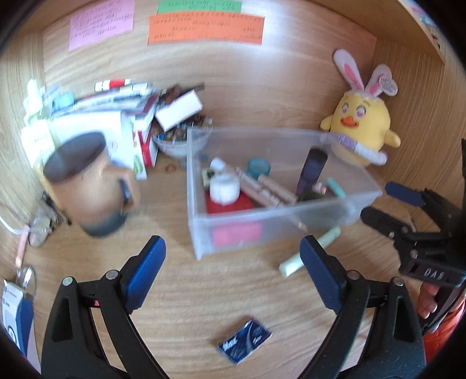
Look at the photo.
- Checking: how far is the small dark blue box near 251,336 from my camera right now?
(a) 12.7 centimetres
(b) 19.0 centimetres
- a
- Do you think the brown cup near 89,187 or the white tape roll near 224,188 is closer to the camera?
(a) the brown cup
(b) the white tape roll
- a
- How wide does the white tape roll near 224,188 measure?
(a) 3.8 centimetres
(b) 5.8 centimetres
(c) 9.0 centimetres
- a
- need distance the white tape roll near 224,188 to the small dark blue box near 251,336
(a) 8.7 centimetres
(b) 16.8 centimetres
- b
